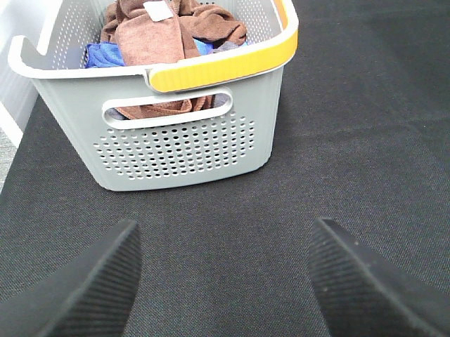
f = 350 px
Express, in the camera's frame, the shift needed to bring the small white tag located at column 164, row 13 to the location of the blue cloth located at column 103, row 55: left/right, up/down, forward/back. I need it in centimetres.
8.7 cm to the left, then 5.6 cm down, then 0.8 cm forward
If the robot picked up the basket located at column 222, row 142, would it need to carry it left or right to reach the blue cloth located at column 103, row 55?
Left
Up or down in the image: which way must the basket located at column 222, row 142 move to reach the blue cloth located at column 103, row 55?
Up
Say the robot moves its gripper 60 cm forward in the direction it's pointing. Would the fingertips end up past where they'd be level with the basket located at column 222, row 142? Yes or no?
Yes
